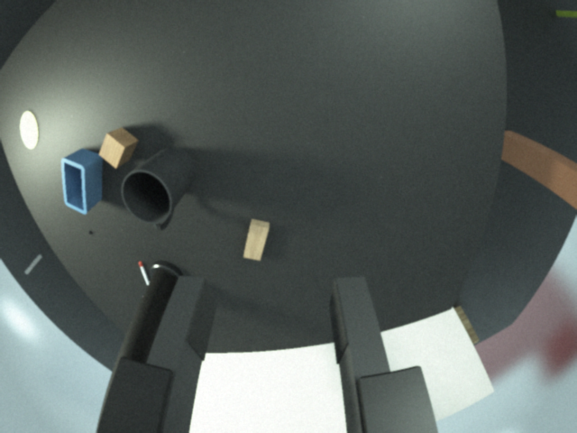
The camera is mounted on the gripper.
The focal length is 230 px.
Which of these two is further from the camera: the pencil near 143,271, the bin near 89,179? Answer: The pencil is the more distant one.
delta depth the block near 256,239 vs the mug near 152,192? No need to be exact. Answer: 3 inches more distance.
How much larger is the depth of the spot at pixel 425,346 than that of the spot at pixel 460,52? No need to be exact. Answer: It's 13 inches deeper.
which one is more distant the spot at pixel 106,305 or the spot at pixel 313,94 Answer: The spot at pixel 106,305, by depth.
